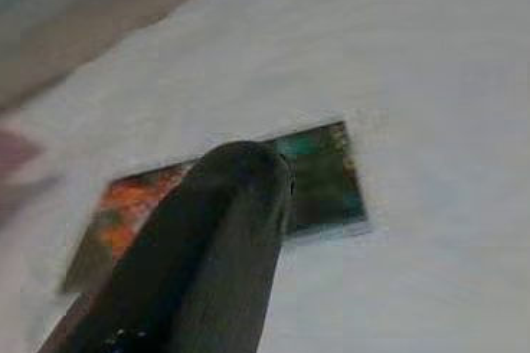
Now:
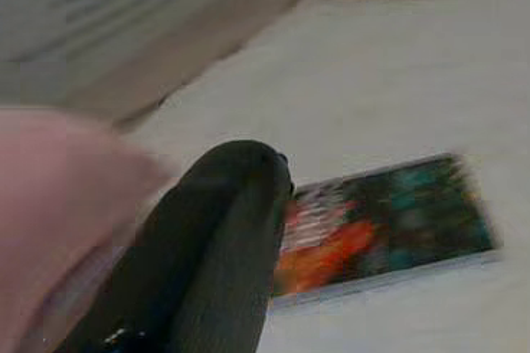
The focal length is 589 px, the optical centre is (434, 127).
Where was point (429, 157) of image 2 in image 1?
[314, 124]
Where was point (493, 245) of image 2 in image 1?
[366, 215]
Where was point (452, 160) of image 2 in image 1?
[340, 127]
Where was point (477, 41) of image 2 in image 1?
[399, 4]
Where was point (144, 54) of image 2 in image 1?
[48, 25]
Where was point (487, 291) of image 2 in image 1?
[347, 264]
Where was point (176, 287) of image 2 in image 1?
on the gripper
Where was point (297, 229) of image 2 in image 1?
hidden
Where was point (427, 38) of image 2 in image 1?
[349, 2]
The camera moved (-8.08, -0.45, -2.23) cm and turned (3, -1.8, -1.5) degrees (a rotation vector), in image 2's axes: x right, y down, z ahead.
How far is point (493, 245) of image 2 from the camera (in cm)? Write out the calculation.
Match in image 1: (366, 215)
Lens distortion: small
Corrected for the turn = (366, 215) rotated by (-3, 1.8, 1.5) degrees = (381, 245)
Disparity in x = 381 - 493 = -112 px
Pixels from centre = 381 - 434 = -53 px
Depth = (focal length · move right - pixels from centre · move ahead) / disparity = (589 · (-8.08) - (-53) · (-2.23)) / (-112) = (-4759.12 - 118.19) / (-112) = -4877.31 / (-112) = 43.5 cm
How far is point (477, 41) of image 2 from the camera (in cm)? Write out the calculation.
Match in image 1: (399, 4)
Lens distortion: small
Corrected for the turn = (399, 4) rotated by (-3, 1.8, 1.5) degrees = (421, 35)
Disparity in x = 421 - 477 = -56 px
Pixels from centre = 421 - 434 = -13 px
Depth = (focal length · move right - pixels from centre · move ahead) / disparity = (589 · (-8.08) - (-13) · (-2.23)) / (-56) = (-4759.12 - 28.99) / (-56) = -4788.11 / (-56) = 85.5 cm
